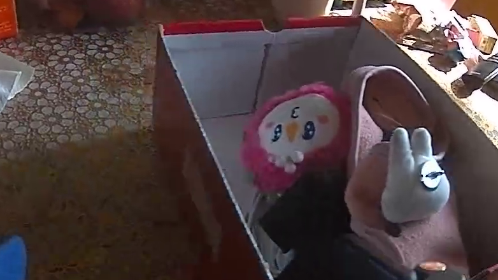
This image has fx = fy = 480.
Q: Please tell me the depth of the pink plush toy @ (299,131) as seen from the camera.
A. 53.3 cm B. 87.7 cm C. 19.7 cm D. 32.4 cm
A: D
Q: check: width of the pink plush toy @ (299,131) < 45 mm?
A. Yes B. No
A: B
